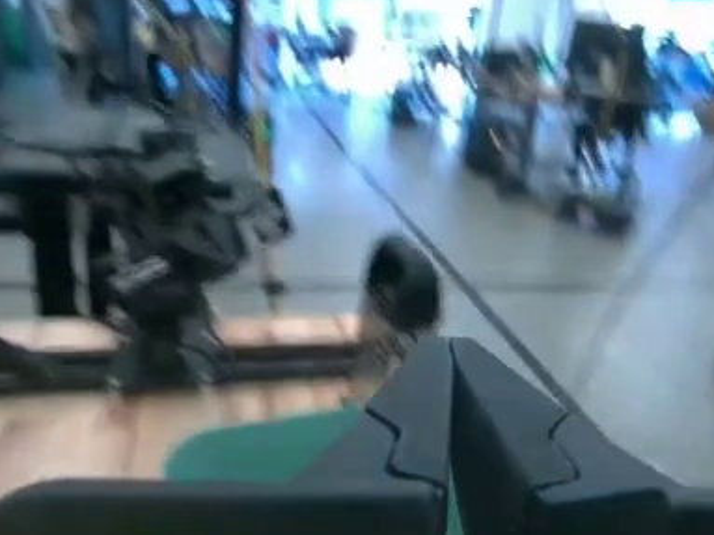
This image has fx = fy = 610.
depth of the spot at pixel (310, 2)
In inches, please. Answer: The spot at pixel (310, 2) sits about 195.6 inches away.
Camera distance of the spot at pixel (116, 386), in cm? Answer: About 75.3 centimeters from the camera.
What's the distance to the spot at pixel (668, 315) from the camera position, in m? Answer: I'd estimate 3.025 meters.
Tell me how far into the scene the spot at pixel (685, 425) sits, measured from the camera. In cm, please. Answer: Approximately 220.4 centimeters.
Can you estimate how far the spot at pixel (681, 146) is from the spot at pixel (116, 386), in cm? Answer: My estimate is 542.0 centimeters.
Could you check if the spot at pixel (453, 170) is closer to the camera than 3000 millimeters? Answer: No
